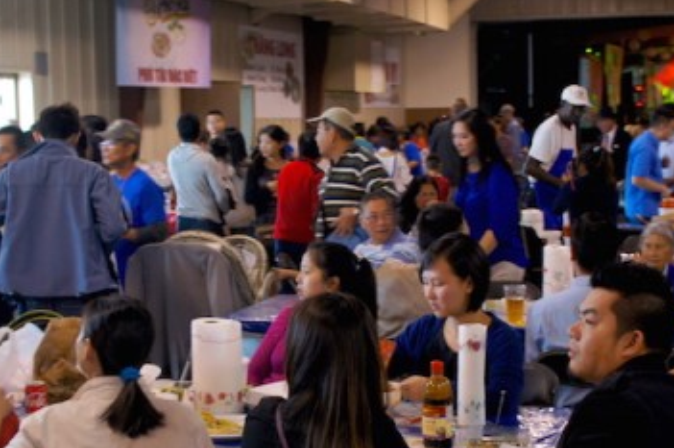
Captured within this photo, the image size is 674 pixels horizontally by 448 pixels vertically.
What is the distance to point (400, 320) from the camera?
476 centimetres

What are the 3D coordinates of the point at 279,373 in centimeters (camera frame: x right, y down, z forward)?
(-21, 56, 416)

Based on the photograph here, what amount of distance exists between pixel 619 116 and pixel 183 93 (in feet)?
30.2

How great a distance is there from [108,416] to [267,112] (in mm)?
9691

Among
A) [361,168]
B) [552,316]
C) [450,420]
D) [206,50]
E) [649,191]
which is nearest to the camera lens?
[450,420]

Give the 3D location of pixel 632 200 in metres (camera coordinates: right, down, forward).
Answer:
(2.33, -0.18, 8.84)

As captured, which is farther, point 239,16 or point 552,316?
point 239,16

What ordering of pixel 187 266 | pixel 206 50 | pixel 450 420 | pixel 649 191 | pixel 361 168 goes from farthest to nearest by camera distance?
pixel 206 50, pixel 649 191, pixel 361 168, pixel 187 266, pixel 450 420

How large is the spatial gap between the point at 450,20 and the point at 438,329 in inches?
443

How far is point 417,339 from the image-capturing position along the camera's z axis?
394 cm

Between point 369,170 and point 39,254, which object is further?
point 369,170

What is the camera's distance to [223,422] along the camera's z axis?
3614 mm

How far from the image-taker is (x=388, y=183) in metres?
6.53

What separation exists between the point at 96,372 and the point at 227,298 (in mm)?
2497

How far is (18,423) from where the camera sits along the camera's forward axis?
3.12 m

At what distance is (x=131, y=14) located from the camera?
30.5 ft

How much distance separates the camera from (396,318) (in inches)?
187

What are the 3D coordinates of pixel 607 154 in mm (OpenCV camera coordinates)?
(1812, -461, 7508)

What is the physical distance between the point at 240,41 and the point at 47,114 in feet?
20.2

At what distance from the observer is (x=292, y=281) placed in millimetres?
6146

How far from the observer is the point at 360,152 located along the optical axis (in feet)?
21.8

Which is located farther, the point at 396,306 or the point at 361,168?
the point at 361,168

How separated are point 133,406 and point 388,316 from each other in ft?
6.89
